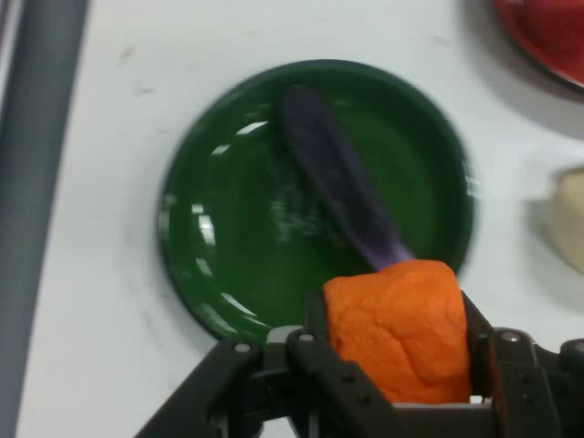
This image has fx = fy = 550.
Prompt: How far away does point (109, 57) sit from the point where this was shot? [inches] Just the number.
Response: 17.6

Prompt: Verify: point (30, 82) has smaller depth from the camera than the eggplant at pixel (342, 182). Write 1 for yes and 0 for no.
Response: 0

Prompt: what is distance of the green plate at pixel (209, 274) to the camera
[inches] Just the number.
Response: 15.1

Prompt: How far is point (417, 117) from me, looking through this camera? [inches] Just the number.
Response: 15.1

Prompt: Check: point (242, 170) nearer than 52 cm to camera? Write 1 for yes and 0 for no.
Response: 1

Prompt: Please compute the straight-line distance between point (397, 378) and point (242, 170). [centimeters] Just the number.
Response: 27.9

